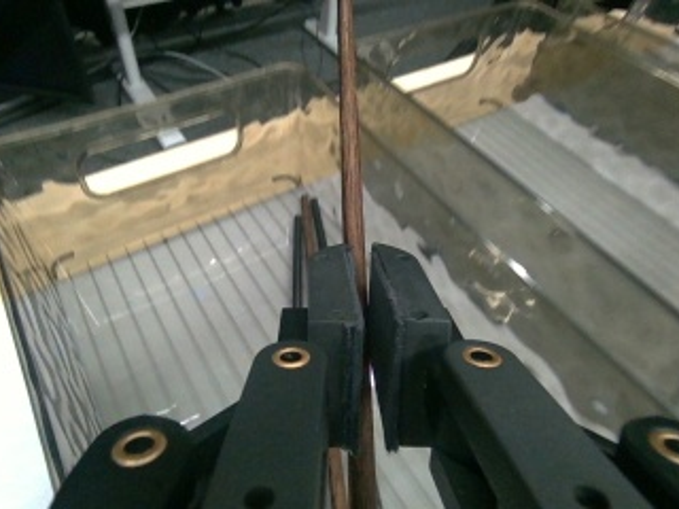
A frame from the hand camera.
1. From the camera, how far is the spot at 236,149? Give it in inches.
10.0 in
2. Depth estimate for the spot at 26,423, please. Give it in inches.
7.3 in
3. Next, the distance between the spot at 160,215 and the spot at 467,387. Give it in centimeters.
21.9 cm
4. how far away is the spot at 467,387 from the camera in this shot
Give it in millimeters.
64 mm
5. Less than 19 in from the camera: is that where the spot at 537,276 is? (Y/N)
Y
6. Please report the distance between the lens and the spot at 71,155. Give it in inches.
7.8 in
